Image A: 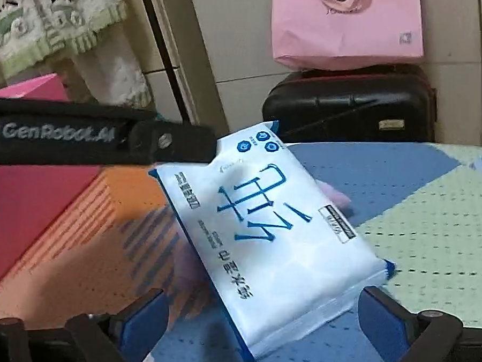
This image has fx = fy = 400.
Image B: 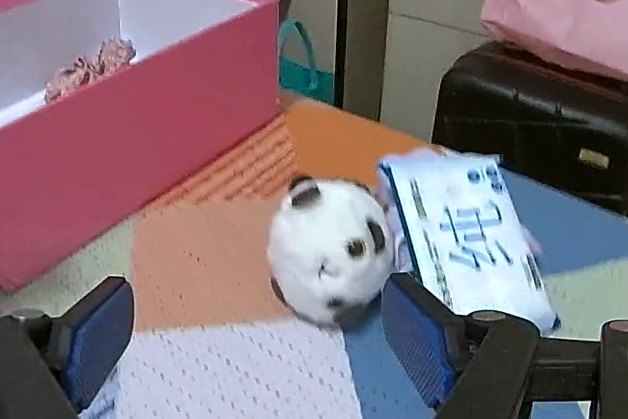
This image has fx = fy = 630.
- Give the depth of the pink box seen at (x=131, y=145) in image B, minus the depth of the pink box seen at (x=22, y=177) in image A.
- 4.7 in
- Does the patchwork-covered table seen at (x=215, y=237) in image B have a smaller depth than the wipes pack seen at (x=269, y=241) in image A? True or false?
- false
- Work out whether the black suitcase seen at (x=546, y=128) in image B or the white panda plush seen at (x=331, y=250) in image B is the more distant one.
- the black suitcase
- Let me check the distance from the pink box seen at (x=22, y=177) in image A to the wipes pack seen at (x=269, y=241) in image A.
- 8.9 in
